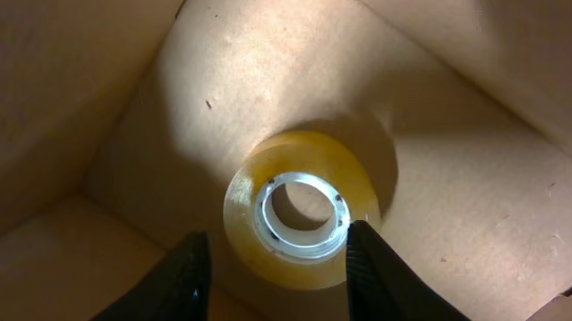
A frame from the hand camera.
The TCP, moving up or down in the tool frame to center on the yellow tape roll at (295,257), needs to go 0.02 m down.
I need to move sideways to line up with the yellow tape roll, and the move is 0.01 m right.
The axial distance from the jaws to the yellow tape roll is 0.02 m.
